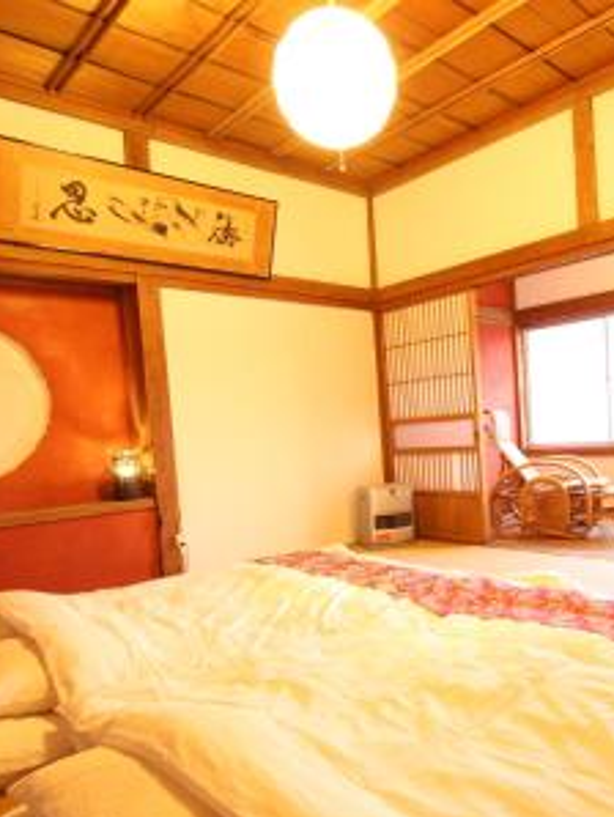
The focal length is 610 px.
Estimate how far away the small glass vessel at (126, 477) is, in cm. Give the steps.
Edges: (124, 448), (131, 499)
Real span: about 32.5 cm
Apparent span = sqrt((131 - 124)^2 + (499 - 448)^2) = 51 px
Depth = focal length * real span / apparent span = 610 * 32.5 / 51 = 388.7 cm
